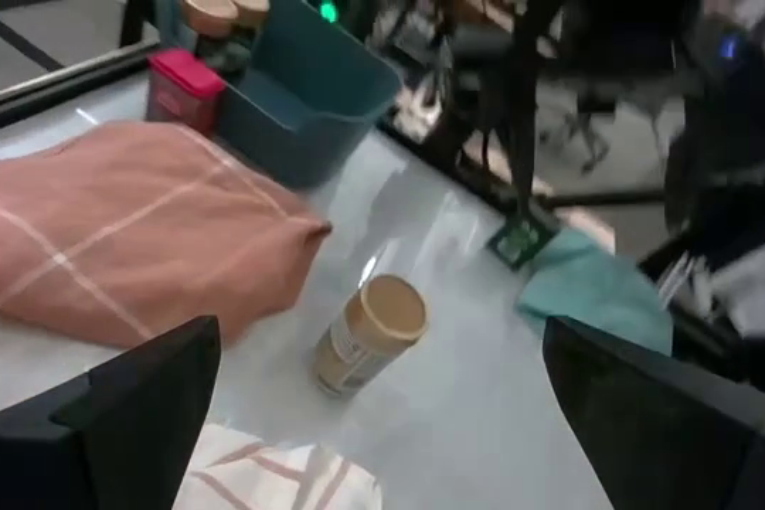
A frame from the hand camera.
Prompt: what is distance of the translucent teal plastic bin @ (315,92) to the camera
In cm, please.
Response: That's 63.9cm.

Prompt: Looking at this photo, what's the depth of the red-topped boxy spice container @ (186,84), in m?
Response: 0.451m.

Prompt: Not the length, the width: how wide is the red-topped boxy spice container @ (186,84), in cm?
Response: Maybe 6.9cm.

